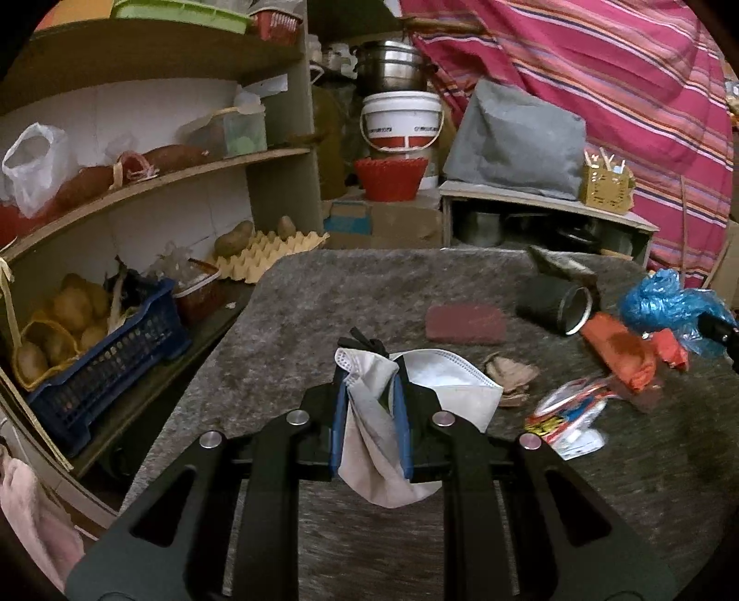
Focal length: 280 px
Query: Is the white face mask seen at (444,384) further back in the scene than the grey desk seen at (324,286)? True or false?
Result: false
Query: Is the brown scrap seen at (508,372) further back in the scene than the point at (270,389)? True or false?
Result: false
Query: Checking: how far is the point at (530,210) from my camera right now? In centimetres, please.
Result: approx. 84.5 centimetres
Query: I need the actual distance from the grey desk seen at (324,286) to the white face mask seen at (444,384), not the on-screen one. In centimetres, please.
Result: approx. 30.4 centimetres
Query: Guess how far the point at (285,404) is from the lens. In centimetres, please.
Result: approx. 22.7 centimetres
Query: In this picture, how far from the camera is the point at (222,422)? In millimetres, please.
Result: approx. 206 millimetres
